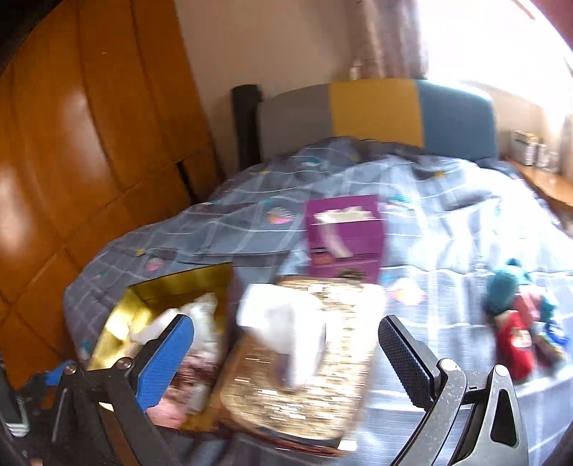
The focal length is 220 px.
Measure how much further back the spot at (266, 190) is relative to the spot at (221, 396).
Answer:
about 0.556 m
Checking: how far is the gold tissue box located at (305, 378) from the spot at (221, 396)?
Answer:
about 0.071 m
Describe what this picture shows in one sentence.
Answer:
Black gripper fingers reach over a bed with a patterned grey cover, where a gold open container, a patterned gold box and some colourful items are lying.
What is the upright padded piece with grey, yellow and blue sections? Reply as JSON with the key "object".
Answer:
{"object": "headboard"}
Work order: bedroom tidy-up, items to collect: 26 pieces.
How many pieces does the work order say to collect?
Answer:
The work order says to collect 26 pieces.
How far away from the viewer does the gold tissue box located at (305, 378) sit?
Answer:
about 0.137 m
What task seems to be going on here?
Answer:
The gripper seems to be sorting or tidying items on a bed, perhaps into or out of the open container.
